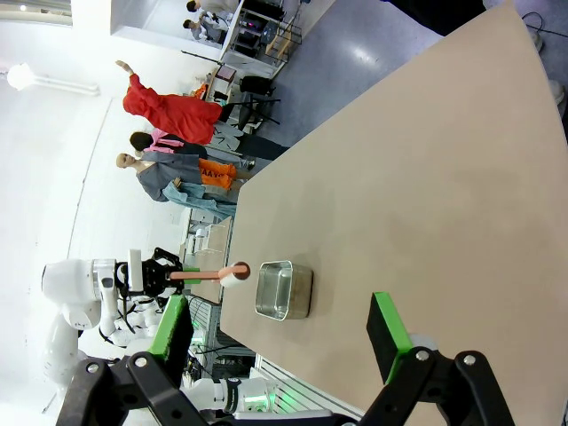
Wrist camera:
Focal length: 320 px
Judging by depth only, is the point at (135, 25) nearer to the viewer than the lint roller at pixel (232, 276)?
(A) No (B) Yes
(A)
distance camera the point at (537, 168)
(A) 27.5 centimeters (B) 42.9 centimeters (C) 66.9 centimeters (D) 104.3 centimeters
(A)
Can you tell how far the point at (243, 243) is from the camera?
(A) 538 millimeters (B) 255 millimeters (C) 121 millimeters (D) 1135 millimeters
(D)
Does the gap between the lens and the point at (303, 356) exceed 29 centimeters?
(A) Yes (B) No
(A)
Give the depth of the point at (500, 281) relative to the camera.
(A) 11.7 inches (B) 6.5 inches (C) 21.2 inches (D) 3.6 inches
(A)
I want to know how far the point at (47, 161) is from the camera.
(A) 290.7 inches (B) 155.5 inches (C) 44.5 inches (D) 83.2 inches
(B)
